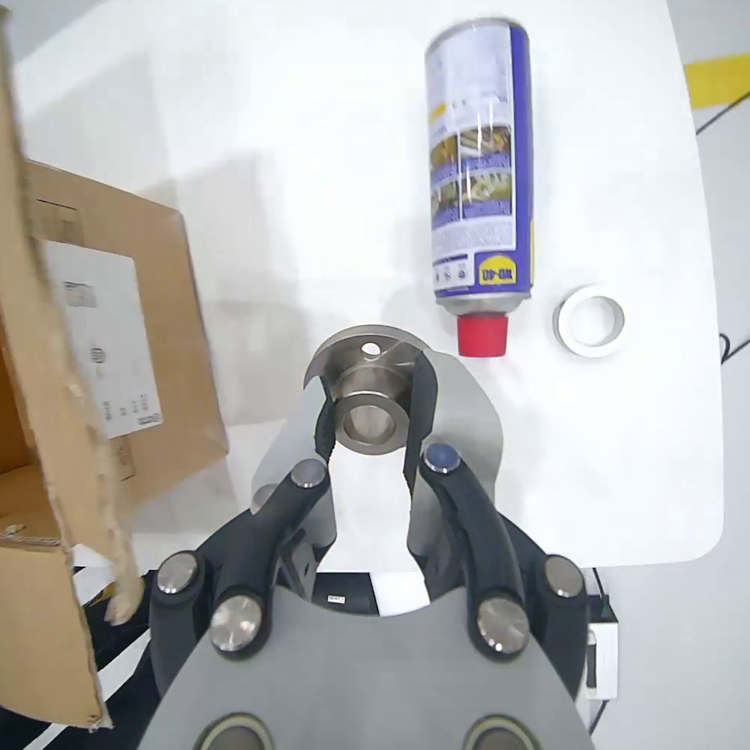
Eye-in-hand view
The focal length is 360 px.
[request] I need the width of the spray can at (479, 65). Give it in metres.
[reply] 0.062 metres
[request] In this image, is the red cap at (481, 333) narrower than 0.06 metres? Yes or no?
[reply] yes
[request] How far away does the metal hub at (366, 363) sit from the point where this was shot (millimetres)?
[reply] 131 millimetres
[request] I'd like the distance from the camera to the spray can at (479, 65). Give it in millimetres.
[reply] 193 millimetres
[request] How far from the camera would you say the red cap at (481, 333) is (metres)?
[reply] 0.243 metres
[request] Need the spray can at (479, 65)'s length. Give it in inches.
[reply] 8.0 inches
